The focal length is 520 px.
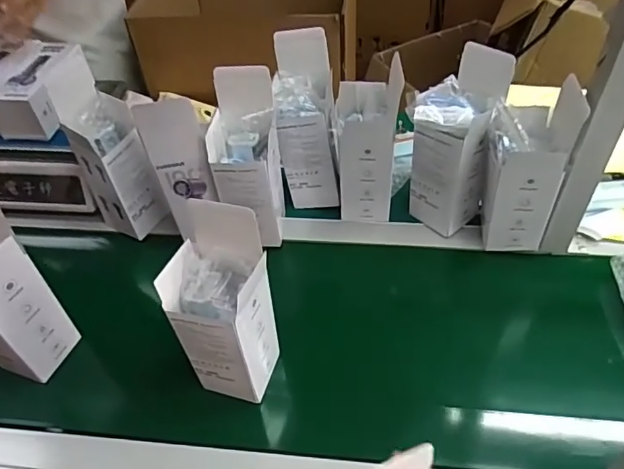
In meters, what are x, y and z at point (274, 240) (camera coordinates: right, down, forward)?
(-0.052, 0.008, 0.724)

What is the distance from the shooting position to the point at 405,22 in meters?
1.92

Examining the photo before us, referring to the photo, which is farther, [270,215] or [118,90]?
[118,90]

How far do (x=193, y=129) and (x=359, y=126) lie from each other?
20.3cm

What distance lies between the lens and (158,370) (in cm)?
68.1

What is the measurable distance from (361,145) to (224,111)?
0.18 m

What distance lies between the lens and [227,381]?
0.57 meters

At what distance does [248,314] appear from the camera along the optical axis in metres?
0.50

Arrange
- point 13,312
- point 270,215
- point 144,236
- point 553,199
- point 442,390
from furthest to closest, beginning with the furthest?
point 442,390, point 144,236, point 270,215, point 553,199, point 13,312

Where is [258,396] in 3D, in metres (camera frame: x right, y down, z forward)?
(-0.060, 0.182, 0.580)

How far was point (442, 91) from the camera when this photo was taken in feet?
2.16

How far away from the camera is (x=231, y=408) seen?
0.65 m

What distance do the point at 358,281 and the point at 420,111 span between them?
0.32m

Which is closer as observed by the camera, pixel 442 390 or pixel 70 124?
pixel 70 124

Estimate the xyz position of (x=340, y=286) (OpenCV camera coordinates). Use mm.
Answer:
(46, 85, 849)

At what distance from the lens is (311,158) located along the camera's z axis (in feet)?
2.38

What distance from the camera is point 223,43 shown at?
0.98 m

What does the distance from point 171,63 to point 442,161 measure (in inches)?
22.71

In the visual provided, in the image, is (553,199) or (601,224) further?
(601,224)

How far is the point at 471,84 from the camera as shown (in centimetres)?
63.8

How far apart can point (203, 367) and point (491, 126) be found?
1.436 ft

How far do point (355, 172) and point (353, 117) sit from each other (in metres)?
0.07

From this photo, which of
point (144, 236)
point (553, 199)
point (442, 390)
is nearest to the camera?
point (553, 199)
